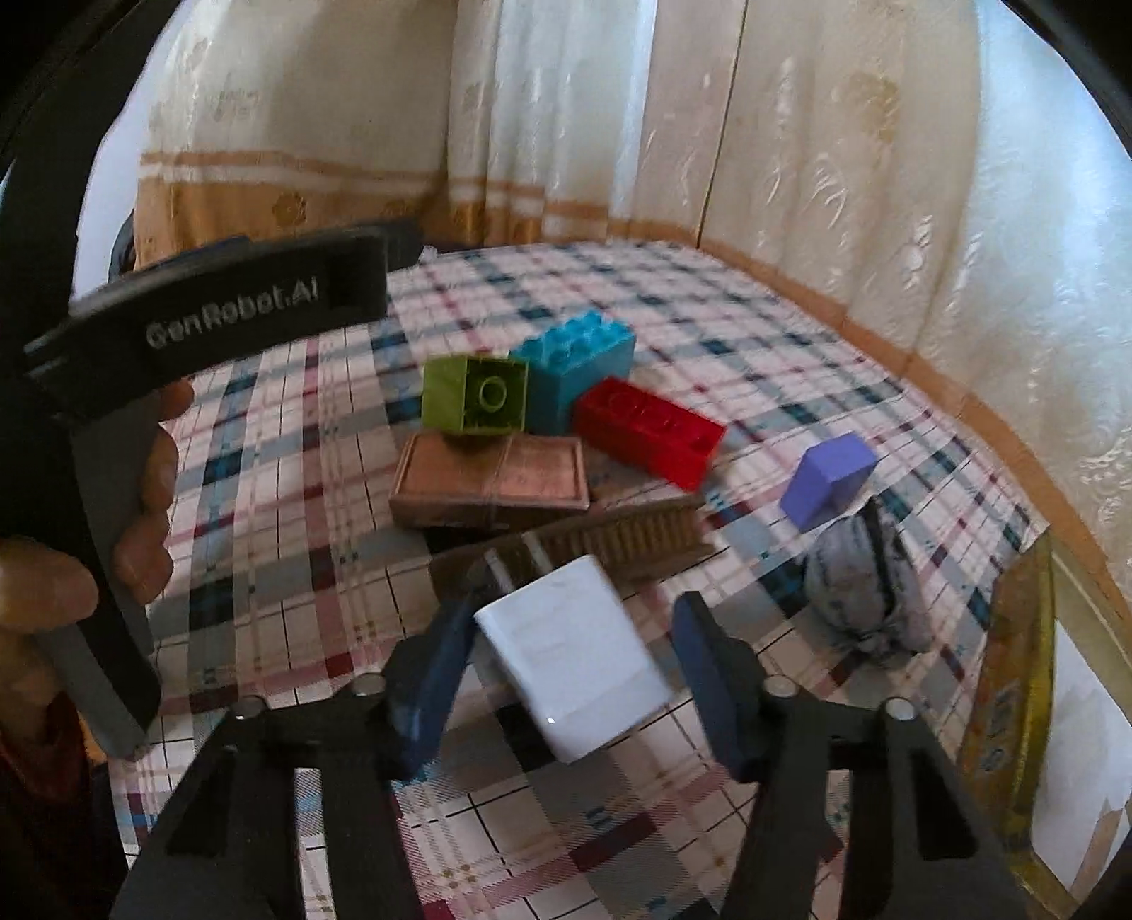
Question: Find the brown ridged strip in the camera frame (x forward, y right, z down) and report its coordinates in inches.
Answer: (5.5, 0.4, 0.6)

